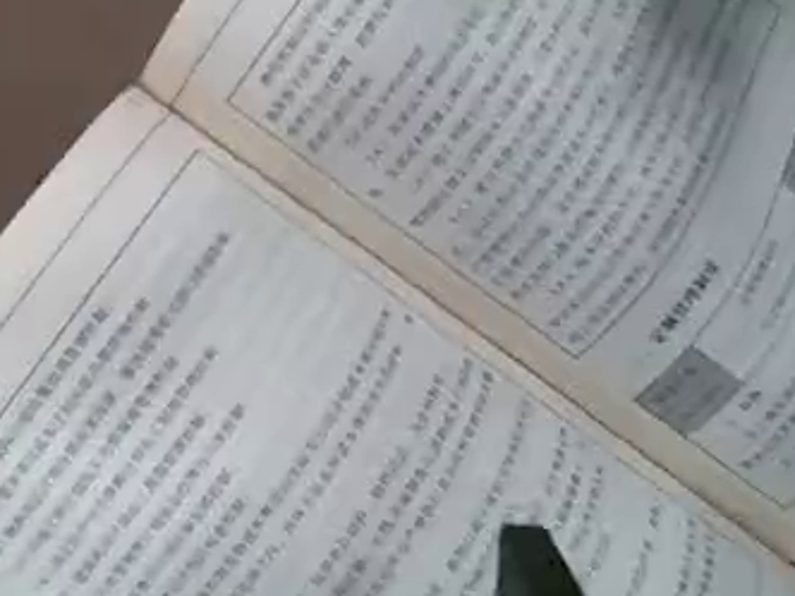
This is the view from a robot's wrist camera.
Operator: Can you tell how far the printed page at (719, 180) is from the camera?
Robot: 25.1 cm
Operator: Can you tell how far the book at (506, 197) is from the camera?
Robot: 24.1 cm
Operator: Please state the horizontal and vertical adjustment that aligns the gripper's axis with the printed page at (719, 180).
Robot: 12.6 cm right and 5.3 cm up
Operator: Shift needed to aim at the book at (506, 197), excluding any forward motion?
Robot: 6.6 cm right and 4.9 cm up
